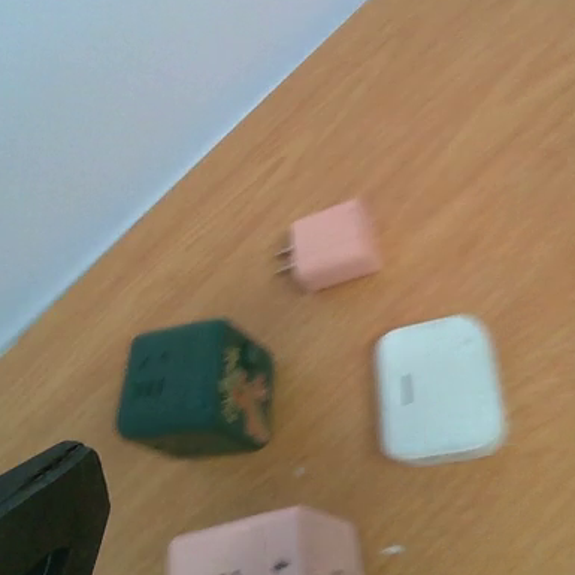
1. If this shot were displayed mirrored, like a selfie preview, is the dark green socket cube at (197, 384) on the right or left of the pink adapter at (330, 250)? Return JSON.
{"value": "right"}
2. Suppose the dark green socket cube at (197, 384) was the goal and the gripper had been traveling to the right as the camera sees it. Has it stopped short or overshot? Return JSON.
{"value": "overshot"}
